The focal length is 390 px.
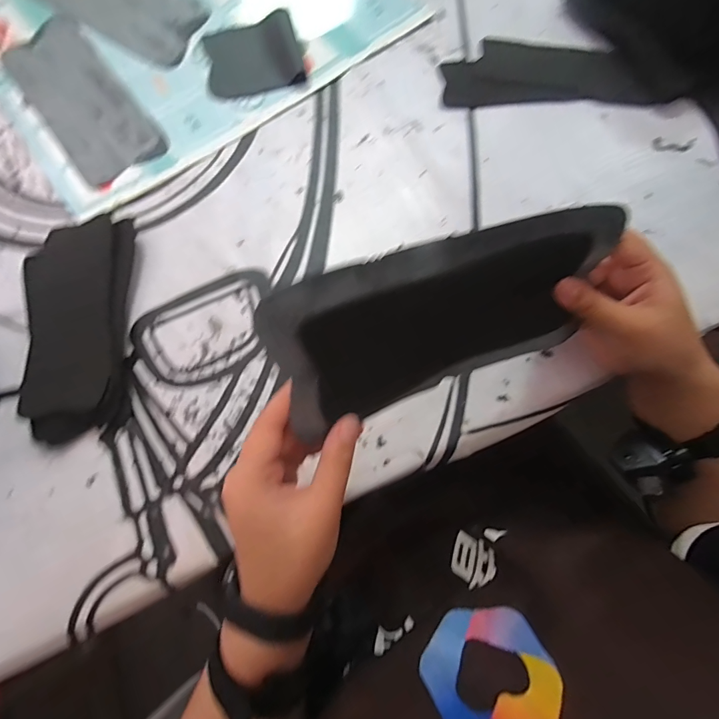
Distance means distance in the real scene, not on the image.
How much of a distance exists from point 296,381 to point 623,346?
0.22 meters

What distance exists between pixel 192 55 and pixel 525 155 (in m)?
0.40

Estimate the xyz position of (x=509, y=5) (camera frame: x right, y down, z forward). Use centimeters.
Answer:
(18.4, -43.6, 47.5)

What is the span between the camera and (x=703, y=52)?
0.41m

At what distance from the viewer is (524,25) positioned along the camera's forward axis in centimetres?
46.4

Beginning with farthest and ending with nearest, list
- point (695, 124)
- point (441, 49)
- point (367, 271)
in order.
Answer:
1. point (441, 49)
2. point (695, 124)
3. point (367, 271)

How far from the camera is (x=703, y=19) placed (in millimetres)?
394

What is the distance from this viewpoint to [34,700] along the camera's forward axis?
0.70 meters

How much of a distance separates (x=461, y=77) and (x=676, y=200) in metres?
0.26

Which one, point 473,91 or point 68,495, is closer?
point 68,495

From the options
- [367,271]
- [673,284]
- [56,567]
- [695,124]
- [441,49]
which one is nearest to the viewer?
[367,271]

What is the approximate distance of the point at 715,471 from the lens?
0.30 m

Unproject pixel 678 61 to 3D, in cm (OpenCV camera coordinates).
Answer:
(34.6, -32.2, 41.8)

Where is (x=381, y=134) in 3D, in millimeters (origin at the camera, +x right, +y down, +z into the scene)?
(23, -241, 413)

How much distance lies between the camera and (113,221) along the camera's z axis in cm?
36.4

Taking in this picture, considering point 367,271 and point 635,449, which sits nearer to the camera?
point 367,271

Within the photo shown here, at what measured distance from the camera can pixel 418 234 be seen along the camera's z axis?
0.37m

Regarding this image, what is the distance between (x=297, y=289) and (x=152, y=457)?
0.21m

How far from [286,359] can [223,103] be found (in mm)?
391

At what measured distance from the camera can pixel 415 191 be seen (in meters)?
0.39

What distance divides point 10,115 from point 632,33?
2.295 feet

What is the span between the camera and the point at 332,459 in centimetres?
21.9

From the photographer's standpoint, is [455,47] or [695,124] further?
[455,47]
